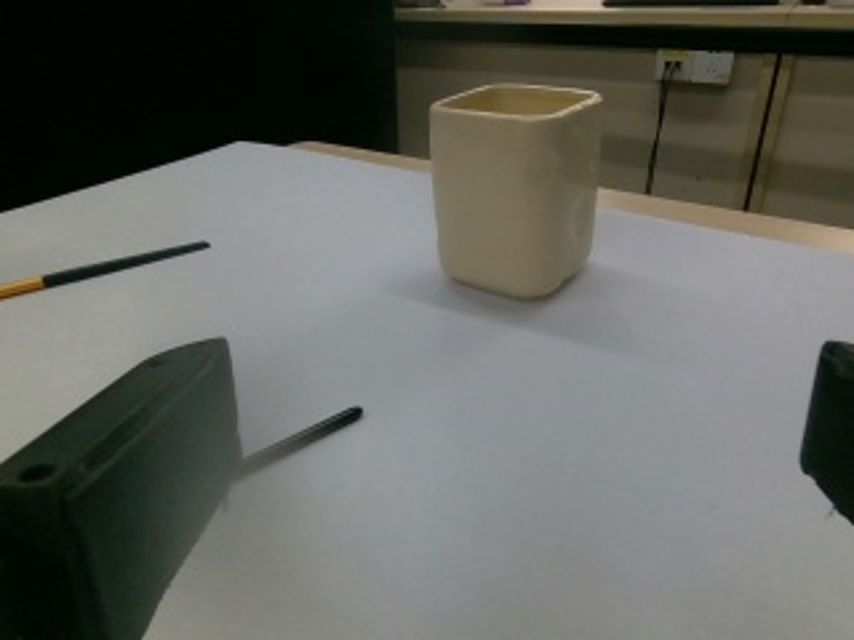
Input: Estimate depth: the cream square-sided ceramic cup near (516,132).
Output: Along the camera's viewing axis, the cream square-sided ceramic cup near (516,132) is 29.5 centimetres out.
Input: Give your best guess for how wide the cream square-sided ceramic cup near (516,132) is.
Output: A grasp on the cream square-sided ceramic cup near (516,132) requires a jaw opening of about 9.5 centimetres.
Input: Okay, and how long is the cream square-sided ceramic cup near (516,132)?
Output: Measured along its longest side, the cream square-sided ceramic cup near (516,132) is about 13.7 centimetres.
